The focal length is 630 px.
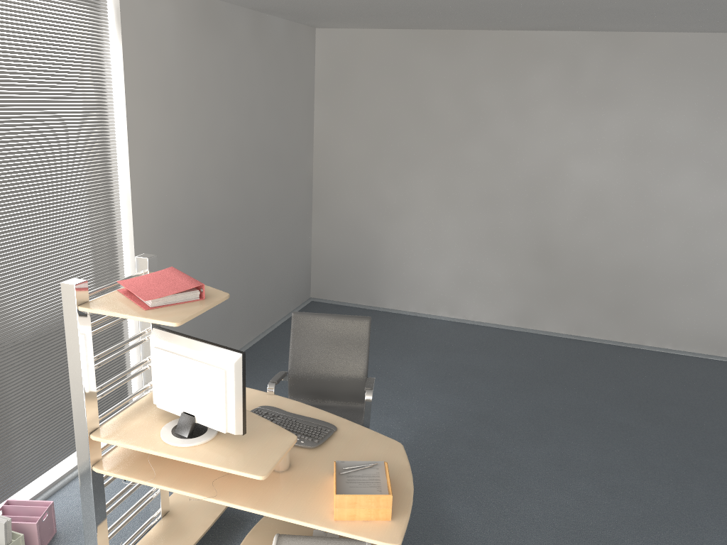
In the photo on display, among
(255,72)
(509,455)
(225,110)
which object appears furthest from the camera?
(255,72)

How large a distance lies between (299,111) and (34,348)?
148 inches

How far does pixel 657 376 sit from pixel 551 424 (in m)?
1.55

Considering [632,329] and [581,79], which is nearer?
[581,79]

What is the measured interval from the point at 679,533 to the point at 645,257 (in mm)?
3156

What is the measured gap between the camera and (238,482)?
2681 mm

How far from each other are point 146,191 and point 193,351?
1.96 metres

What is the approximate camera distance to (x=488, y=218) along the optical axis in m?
6.51

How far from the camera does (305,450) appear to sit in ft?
9.67

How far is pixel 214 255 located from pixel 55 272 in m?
1.64

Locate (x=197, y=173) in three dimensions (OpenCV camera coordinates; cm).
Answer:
(-127, -76, 481)

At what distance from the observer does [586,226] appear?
623 cm

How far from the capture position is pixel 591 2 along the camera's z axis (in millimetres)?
4148

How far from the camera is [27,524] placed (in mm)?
3180

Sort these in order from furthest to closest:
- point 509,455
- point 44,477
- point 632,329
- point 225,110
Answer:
1. point 632,329
2. point 225,110
3. point 509,455
4. point 44,477

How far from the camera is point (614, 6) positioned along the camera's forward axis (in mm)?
4287

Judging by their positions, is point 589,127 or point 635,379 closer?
point 635,379

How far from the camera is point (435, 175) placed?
657 centimetres

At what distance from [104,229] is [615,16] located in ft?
13.1

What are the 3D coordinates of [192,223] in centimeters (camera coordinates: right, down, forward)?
(-131, -37, 483)

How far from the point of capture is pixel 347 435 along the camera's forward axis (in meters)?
3.09

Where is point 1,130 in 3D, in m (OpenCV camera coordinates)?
(-1.83, -0.72, 3.19)

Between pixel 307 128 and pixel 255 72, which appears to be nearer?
pixel 255 72
